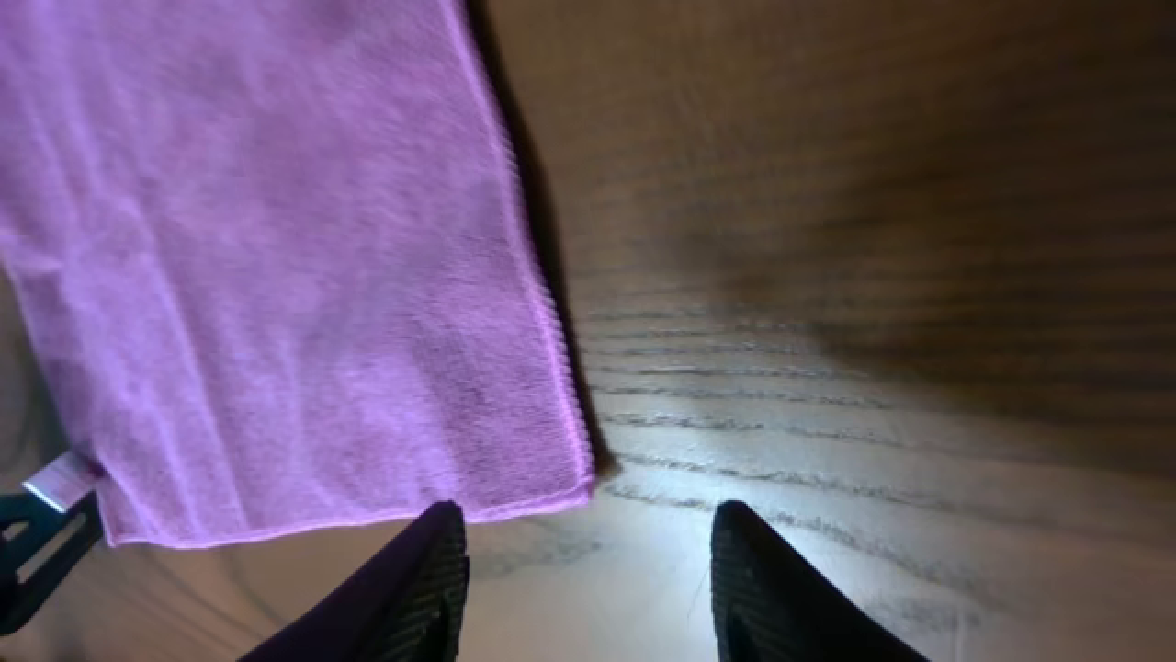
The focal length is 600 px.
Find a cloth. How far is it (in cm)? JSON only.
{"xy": [267, 254], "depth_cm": 20.5}
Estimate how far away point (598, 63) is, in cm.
13.3
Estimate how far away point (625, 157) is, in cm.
13.3
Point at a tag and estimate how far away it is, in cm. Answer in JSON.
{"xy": [63, 480], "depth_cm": 28.2}
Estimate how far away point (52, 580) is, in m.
0.29
